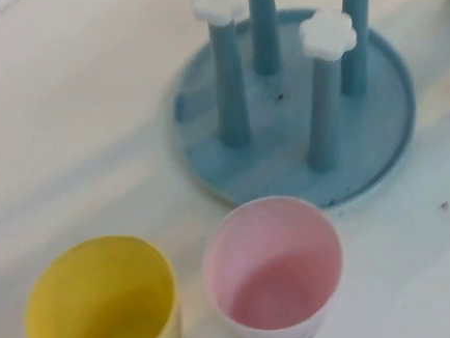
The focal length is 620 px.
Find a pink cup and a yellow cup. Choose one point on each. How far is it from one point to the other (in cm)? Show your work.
Pink cup: pixel (273, 257), depth ≈ 40.7 cm
Yellow cup: pixel (103, 314), depth ≈ 39.2 cm
Difference across the image ≈ 10.9 cm
Depth difference = 40.7 - 39.2 = 1.5 cm
Distance = √(difference across the image² + depth difference²) = √(10.9² + 1.5²) = 11.0 cm
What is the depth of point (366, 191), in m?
0.458
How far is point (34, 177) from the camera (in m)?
0.479
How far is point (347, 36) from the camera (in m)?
0.350
